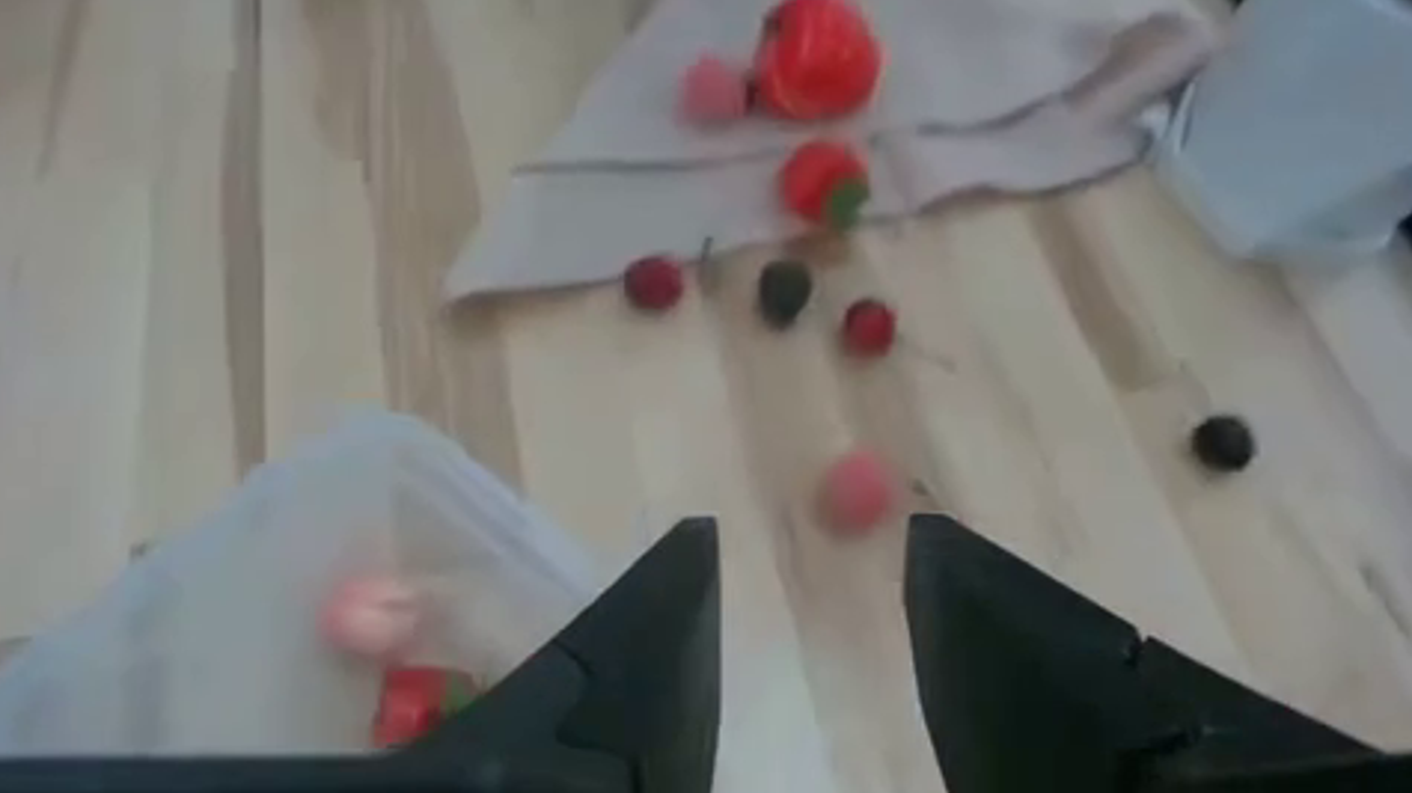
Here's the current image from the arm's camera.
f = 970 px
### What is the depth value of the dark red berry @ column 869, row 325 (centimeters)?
41.5 centimeters

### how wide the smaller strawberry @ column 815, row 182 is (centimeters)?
4.0 centimeters

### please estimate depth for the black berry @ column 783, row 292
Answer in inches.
16.4 inches

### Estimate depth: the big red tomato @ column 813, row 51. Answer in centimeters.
45.5 centimeters

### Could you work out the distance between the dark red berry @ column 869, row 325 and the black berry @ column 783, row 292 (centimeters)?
4.0 centimeters

